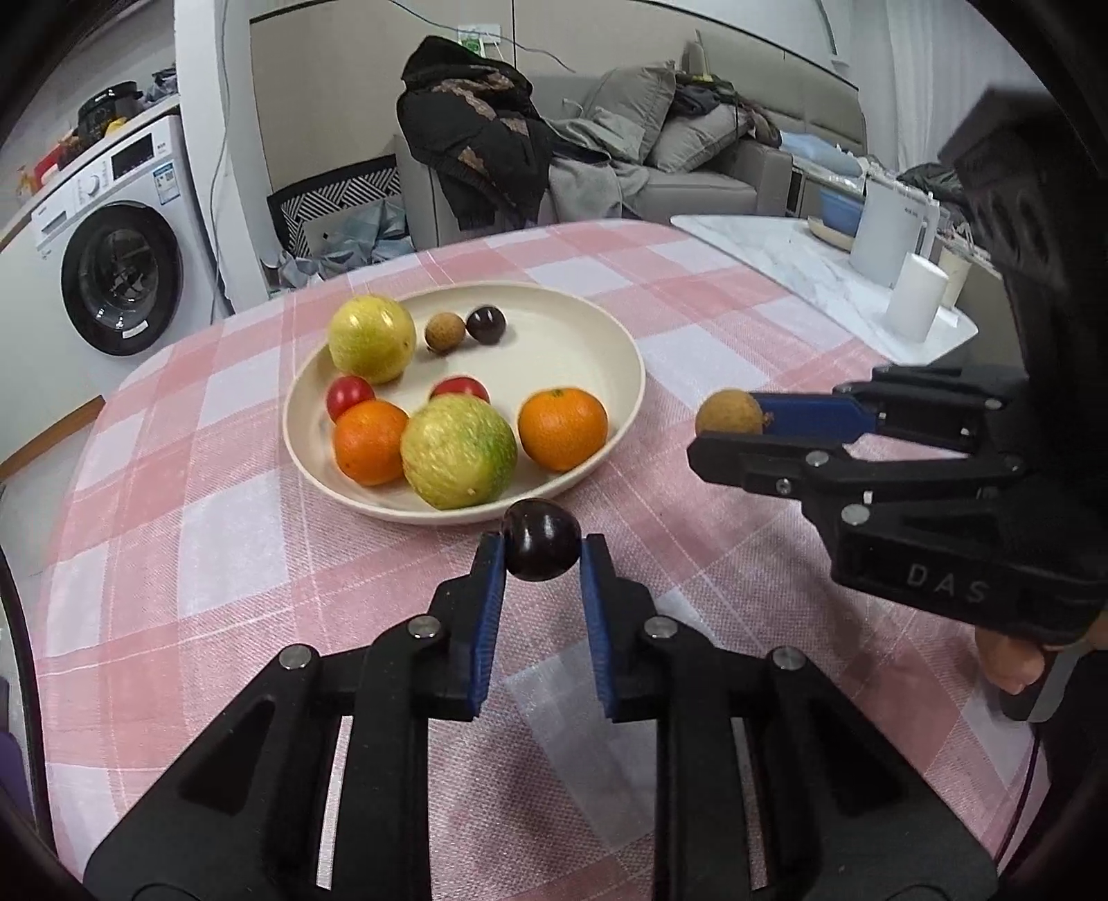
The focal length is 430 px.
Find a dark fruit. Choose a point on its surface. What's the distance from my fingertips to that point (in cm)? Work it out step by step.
Where the fingertips would meet: at (542, 547), depth ≈ 13.1 cm
Dark fruit: at (540, 533), depth ≈ 11.6 cm
Ahead = object depth - fingertip depth = 11.6 - 13.1 = -1.5 cm
Right of the fingertips ≈ 0.0 cm
Down from the fingertips ≈ -0.8 cm
Total distance = sqrt(ahead^2 + right^2 + down^2) = sqrt((-1.5)^2 + 0.0^2 + (-0.8)^2) = 1.7 cm
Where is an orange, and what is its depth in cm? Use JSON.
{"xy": [367, 433], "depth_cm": 17.4}
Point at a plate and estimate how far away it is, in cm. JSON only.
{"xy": [559, 342], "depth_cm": 27.1}
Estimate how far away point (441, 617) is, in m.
0.085
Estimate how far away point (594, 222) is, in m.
0.478
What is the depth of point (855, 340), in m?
0.291
